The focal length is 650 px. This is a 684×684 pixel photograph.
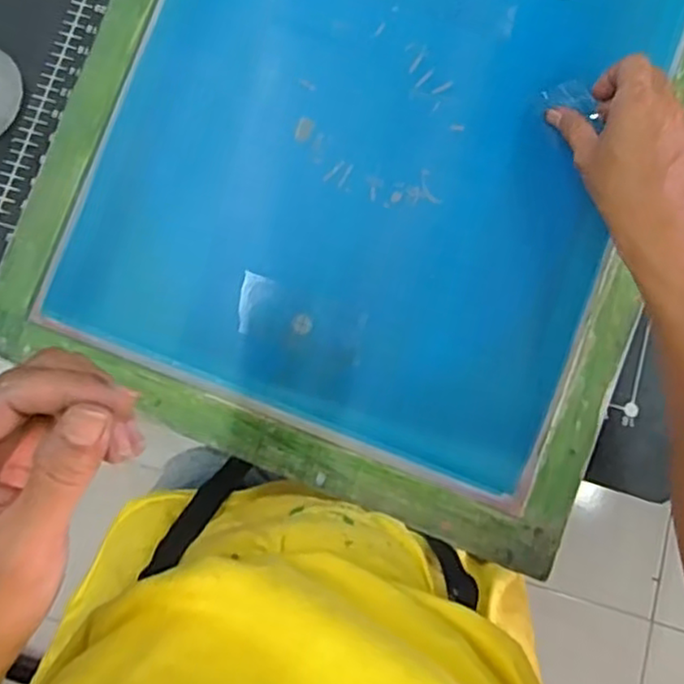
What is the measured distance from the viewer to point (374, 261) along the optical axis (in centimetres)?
48.9

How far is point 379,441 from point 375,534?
0.07m

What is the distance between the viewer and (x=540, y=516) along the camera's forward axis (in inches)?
19.99

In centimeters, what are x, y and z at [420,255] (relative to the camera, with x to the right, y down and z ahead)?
(6.1, -7.1, 48.6)

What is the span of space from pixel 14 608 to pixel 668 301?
1.138 ft

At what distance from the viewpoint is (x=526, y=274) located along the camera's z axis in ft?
1.59

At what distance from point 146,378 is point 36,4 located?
1.192 ft

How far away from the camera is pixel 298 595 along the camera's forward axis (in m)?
0.35

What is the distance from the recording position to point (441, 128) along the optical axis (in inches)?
18.38

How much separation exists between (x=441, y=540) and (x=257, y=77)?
371mm

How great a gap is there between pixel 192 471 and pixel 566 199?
493 millimetres

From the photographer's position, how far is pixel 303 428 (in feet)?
1.68

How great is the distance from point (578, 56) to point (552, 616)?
51.49 inches

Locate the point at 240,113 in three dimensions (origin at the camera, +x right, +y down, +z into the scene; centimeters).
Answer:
(-7.8, -18.3, 48.7)

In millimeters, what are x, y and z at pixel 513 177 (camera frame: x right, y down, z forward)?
(132, -129, 470)

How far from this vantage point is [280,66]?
18.69 inches

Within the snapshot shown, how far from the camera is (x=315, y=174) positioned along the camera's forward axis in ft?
1.60

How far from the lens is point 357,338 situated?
0.49m
